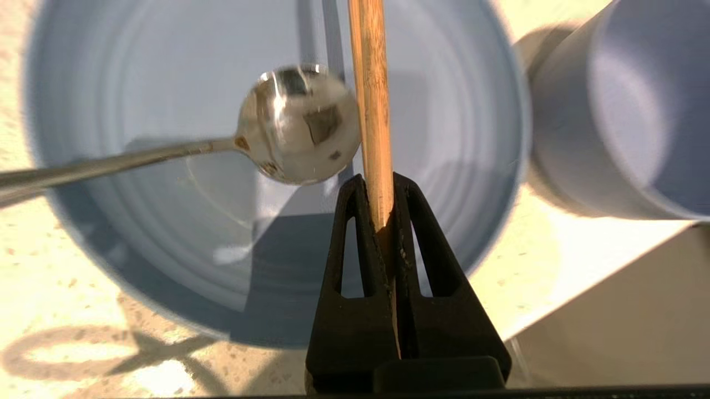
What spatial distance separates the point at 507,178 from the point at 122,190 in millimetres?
173

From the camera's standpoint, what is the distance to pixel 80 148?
5.74 inches

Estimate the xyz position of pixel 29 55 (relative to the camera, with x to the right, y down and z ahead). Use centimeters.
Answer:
(-12.0, -5.5, 13.6)

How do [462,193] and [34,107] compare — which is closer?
[34,107]

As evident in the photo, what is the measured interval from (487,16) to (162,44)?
161mm

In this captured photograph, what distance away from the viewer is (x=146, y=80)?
16.2 centimetres

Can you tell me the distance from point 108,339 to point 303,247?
0.286ft

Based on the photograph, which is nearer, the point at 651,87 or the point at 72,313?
the point at 72,313

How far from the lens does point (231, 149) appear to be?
0.545 feet

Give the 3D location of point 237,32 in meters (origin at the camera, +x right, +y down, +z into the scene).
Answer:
(-0.055, -0.081, 0.175)

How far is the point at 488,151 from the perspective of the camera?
18.6cm

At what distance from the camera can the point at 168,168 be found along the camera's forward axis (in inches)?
6.30

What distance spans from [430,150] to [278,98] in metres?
0.083

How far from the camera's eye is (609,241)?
224 millimetres

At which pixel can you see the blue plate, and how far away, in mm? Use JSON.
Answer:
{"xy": [138, 222], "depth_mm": 150}

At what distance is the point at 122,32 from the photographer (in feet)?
0.523

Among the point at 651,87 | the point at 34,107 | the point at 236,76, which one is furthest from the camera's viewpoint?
the point at 651,87

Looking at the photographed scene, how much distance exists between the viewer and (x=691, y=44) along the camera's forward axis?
20.0 centimetres
